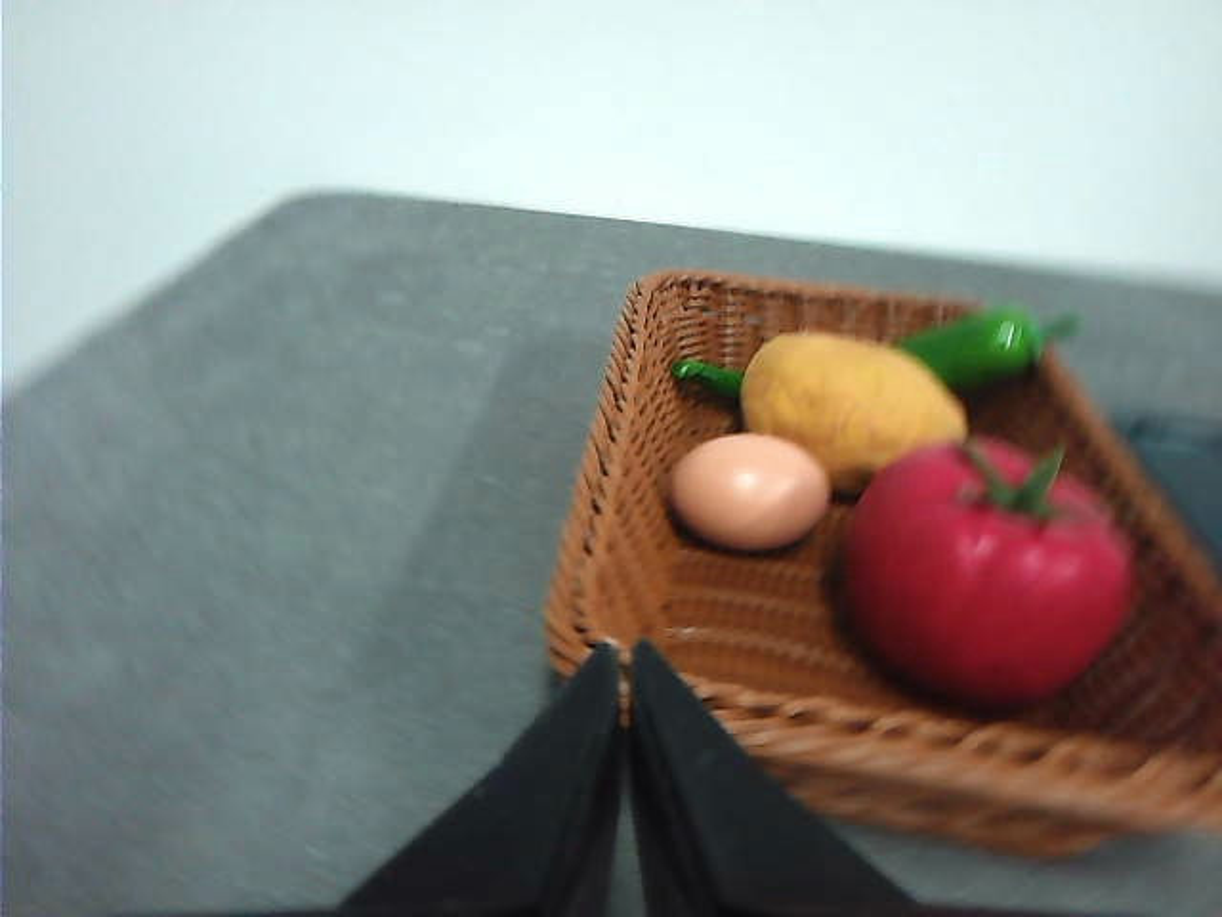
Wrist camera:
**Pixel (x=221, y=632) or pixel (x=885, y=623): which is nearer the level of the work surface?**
Pixel (x=221, y=632) is lower.

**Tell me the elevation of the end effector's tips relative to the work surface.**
The drop is 12.1 cm.

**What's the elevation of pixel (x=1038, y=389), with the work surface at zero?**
It's 5.6 cm up.

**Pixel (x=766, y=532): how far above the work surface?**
It's 2.9 cm up.

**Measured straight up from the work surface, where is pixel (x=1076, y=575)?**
Its height is 7.0 cm.

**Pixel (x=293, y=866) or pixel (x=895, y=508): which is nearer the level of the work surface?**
It's pixel (x=293, y=866).

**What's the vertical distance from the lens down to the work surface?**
The camera is at 21.2 cm.

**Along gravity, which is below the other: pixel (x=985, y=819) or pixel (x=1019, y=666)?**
Pixel (x=985, y=819) is lower.

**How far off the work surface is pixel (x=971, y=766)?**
It's 5.9 cm up.

